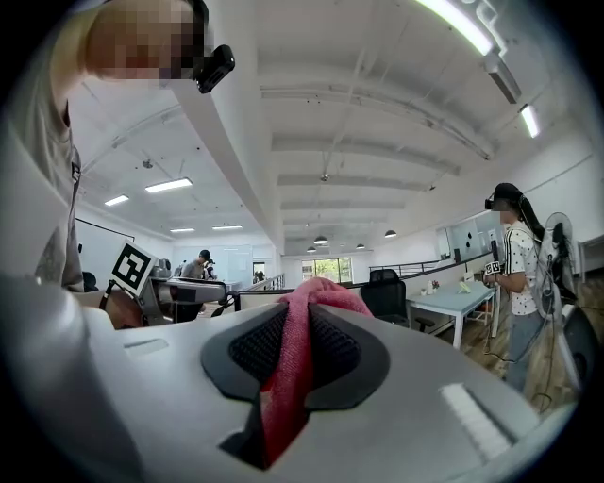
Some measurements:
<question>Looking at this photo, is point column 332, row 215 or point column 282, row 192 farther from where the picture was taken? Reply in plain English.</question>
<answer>Probably point column 332, row 215.</answer>
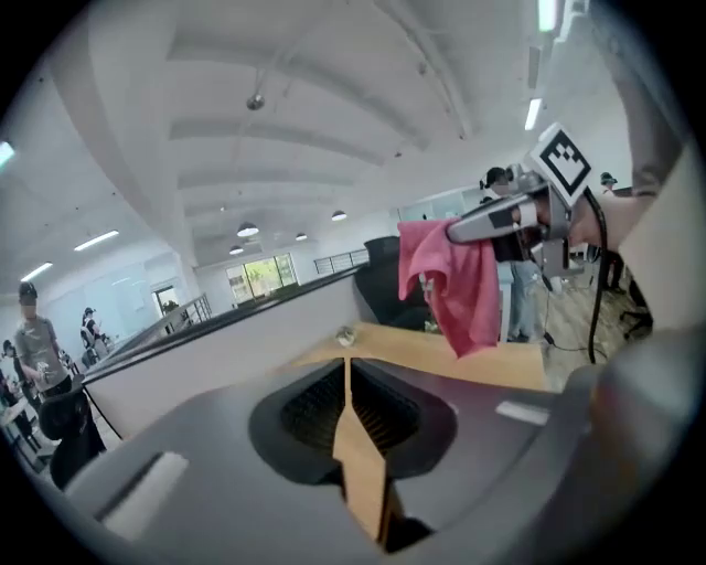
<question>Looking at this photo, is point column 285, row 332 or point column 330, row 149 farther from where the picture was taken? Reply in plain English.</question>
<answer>Probably point column 330, row 149.</answer>
